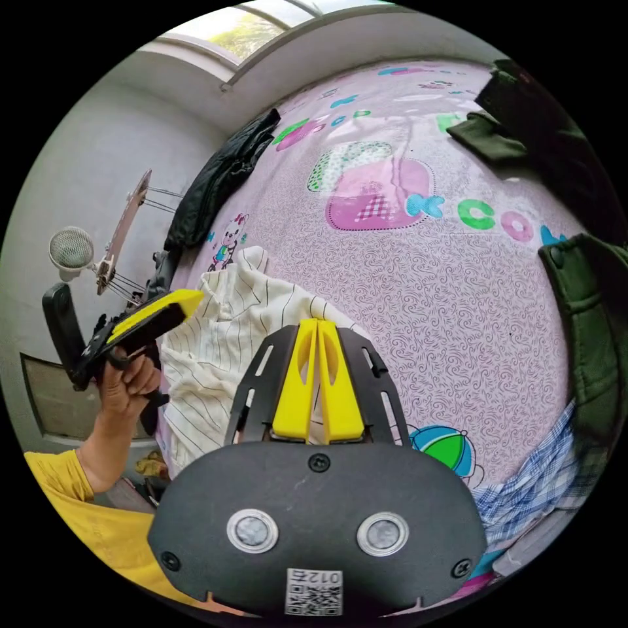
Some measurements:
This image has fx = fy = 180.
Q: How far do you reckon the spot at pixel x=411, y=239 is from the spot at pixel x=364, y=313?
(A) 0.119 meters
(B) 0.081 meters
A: (B)
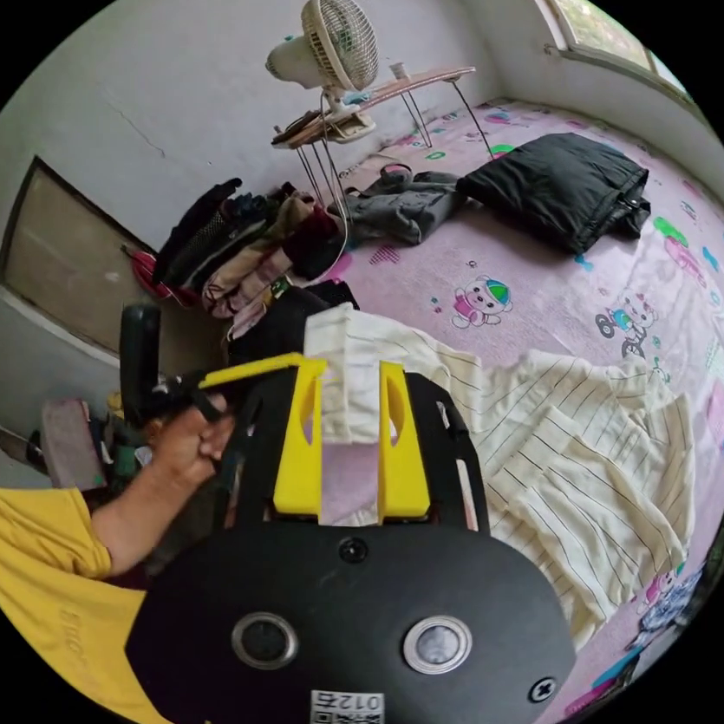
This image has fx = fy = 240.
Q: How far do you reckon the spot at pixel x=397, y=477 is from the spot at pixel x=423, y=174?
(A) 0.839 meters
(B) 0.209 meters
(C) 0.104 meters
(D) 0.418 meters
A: (A)
